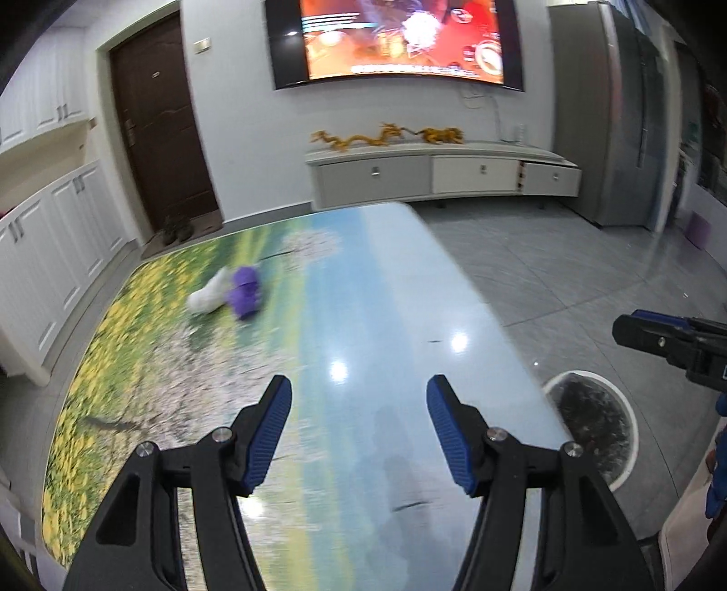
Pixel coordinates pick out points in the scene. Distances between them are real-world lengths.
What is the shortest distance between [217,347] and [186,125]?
2.262 m

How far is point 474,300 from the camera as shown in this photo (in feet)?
0.932

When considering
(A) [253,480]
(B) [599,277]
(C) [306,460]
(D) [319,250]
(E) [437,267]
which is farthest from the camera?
(B) [599,277]

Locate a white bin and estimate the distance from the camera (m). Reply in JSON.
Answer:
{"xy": [586, 374], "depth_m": 0.377}

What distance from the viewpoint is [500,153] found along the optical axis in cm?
128.3

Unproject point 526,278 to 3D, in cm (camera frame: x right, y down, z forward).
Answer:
(70.0, -11.5, 101.9)

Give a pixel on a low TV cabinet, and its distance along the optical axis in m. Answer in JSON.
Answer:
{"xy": [436, 175], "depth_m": 1.339}

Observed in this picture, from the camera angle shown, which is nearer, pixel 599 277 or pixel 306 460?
pixel 306 460

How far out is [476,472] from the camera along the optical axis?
0.063 meters

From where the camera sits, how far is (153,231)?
6.524 ft

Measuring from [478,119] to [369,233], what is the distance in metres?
1.632

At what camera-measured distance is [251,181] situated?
145.8 centimetres

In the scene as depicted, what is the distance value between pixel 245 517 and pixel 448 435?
162mm

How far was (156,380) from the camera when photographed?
0.783 ft

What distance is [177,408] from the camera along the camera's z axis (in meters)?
0.213

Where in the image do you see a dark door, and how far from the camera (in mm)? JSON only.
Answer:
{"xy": [159, 118], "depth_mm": 1407}

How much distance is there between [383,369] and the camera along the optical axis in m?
0.233

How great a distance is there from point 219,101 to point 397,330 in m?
1.635

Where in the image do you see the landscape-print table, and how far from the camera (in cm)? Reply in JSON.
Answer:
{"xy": [386, 296], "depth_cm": 30.4}

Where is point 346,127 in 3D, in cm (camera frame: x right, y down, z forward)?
(-7.6, -100.0, 134.3)

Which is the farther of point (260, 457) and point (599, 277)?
point (599, 277)
